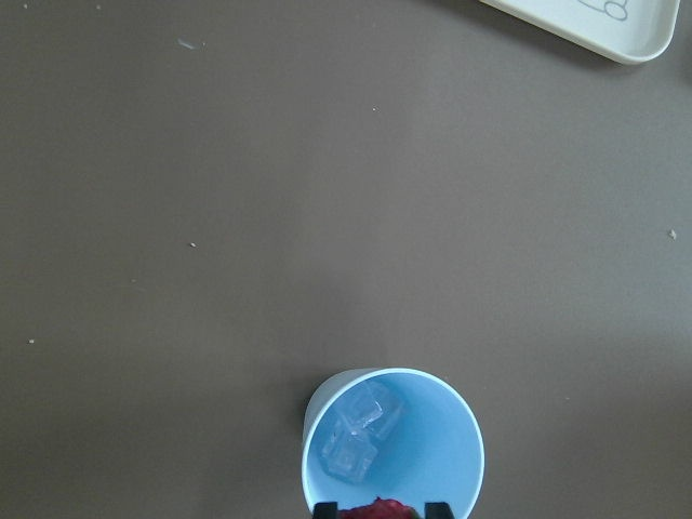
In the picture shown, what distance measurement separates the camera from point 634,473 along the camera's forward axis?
316mm

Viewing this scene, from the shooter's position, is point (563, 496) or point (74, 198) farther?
point (563, 496)

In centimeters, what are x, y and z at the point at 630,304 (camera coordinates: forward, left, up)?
(32.8, -18.6, -2.7)

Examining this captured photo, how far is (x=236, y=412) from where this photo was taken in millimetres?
275

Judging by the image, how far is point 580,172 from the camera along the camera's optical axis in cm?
33.1

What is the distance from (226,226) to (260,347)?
71mm

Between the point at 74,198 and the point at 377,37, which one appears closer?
the point at 74,198

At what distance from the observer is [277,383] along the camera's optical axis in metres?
0.280

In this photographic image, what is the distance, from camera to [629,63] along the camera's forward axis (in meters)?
0.340

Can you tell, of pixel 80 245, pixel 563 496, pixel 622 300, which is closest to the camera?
pixel 80 245

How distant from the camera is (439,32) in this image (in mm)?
322

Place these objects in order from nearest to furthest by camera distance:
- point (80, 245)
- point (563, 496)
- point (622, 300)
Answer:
point (80, 245), point (563, 496), point (622, 300)

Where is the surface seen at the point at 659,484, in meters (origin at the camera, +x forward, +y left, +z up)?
(0.319, -0.199, -0.142)

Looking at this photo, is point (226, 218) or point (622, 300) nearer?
point (226, 218)

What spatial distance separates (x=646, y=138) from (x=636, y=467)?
0.217 metres

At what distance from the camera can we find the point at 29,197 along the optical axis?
0.267m

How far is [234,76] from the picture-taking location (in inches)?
11.58

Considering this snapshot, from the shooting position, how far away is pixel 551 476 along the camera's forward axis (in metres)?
0.306

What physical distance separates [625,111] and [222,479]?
34.6 centimetres

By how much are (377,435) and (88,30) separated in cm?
27.9

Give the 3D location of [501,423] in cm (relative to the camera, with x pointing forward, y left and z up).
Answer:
(30.3, -9.3, -9.7)

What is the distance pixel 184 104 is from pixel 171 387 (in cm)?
15.8

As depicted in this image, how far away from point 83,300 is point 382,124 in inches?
7.73
